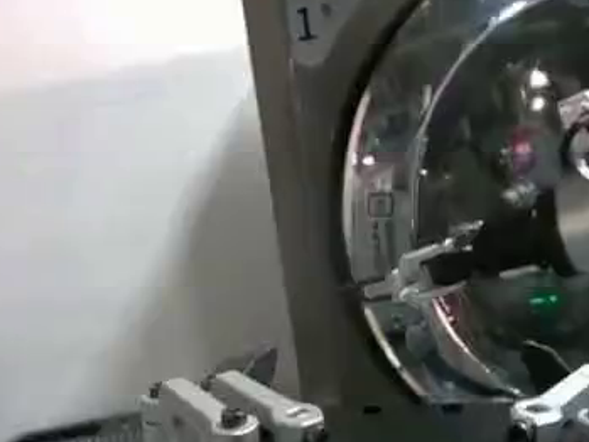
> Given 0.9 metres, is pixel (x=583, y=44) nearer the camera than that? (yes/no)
Yes.
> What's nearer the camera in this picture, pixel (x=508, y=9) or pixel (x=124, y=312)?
Pixel (x=508, y=9), by the look of it.
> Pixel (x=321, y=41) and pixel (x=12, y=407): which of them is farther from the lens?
The farther one is pixel (x=12, y=407).
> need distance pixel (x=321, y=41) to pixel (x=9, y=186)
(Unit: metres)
That's roughly 1.18 metres.
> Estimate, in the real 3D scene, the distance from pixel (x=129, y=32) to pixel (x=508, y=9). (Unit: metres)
It's about 1.09 metres.
